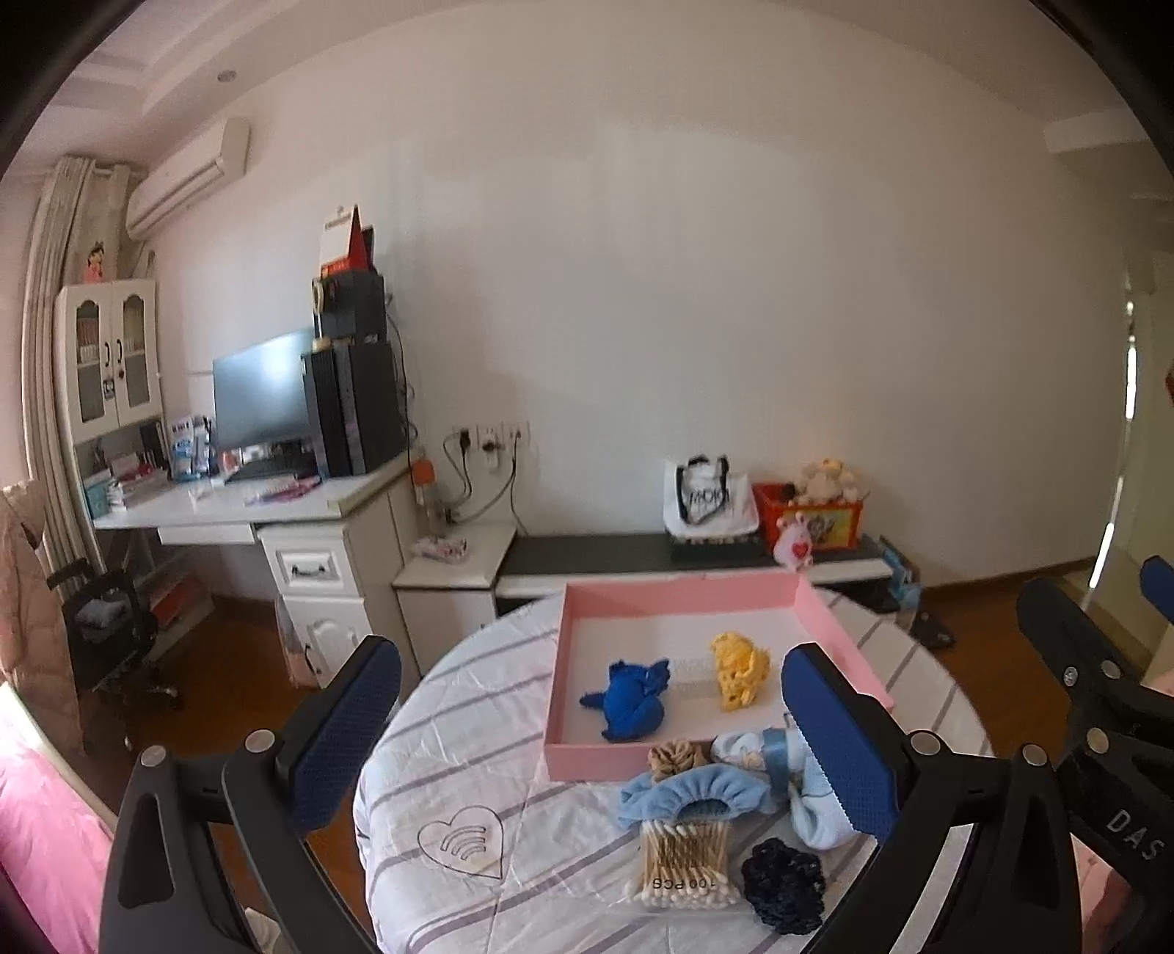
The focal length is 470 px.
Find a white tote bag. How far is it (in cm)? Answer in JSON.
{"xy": [706, 501], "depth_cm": 152.9}
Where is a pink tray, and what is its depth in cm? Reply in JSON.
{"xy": [650, 621], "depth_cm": 55.2}
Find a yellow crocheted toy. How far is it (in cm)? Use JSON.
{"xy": [743, 667], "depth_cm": 41.6}
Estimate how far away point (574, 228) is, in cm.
135.7
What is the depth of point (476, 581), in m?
1.31
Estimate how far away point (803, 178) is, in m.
1.24
